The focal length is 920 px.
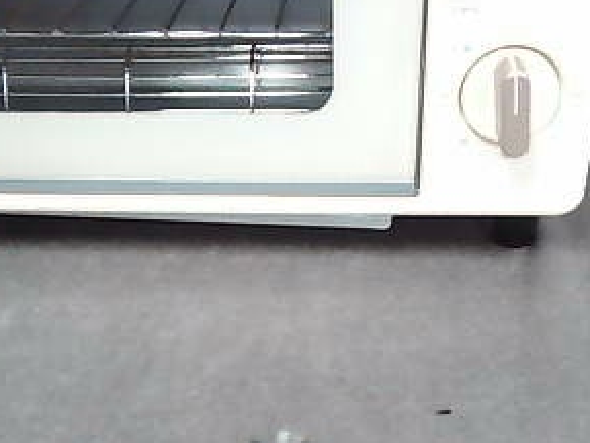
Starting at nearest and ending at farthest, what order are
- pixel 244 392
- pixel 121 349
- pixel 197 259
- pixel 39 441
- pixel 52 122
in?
pixel 39 441 < pixel 244 392 < pixel 121 349 < pixel 52 122 < pixel 197 259

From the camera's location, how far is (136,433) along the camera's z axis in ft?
0.999

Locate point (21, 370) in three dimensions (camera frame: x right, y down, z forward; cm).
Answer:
(-10.0, 5.4, 33.4)

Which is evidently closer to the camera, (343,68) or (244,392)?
(244,392)

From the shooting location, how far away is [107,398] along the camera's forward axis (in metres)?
0.319

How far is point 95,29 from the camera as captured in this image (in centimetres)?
35.2

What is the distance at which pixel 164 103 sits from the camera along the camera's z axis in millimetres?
364

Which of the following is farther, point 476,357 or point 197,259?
point 197,259

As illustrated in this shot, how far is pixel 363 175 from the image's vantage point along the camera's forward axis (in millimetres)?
370

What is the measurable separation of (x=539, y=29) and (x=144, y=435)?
0.196 m

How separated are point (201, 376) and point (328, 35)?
133mm

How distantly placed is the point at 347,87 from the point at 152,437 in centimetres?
14.9

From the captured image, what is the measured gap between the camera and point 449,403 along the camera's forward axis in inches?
12.42

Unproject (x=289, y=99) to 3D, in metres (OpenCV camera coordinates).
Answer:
(-0.002, -0.047, 0.358)

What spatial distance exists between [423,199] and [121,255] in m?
0.133

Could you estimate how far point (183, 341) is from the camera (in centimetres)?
34.7

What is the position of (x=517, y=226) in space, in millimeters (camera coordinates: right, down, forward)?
(95, 2, 398)

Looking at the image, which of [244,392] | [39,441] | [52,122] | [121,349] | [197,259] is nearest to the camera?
[39,441]

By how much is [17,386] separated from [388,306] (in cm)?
14.4

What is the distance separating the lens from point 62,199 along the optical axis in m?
0.383

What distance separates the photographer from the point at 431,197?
1.216 ft

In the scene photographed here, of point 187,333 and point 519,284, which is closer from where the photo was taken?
point 187,333

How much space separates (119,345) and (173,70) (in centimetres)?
10.7
